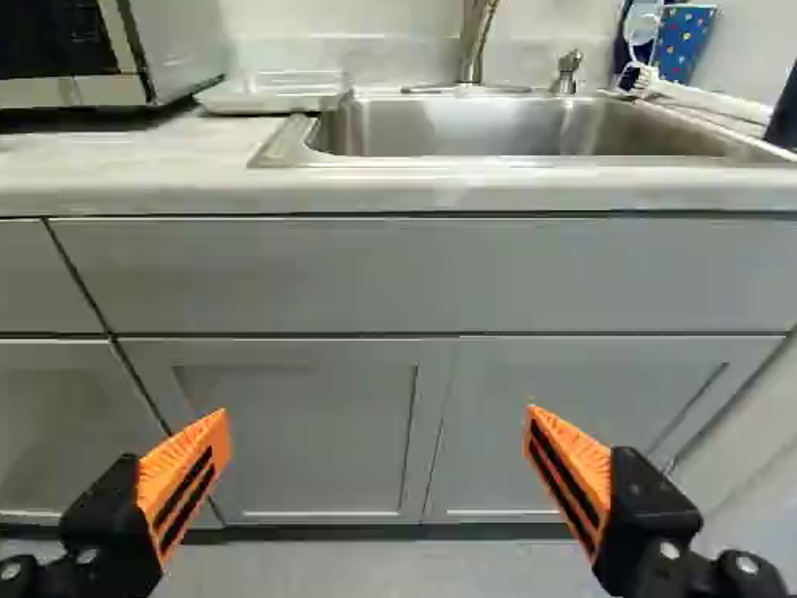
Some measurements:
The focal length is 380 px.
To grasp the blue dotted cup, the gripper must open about 8.0 cm.
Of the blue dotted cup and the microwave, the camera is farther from the blue dotted cup.
